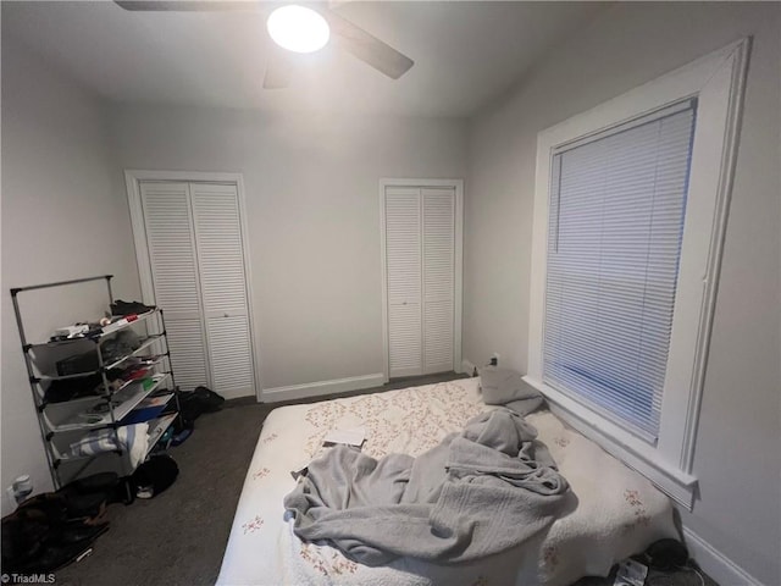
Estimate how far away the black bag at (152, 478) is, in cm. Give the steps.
Opposite edges: (132, 475), (178, 475)
Actual span ≈ 29.3 cm
Apparent span = 178 − 132 = 46 px
Focal length ≈ 320 px
Distance = focal length × actual span ÷ apparent span = 320 × 29.3 ÷ 46 = 203.8 cm
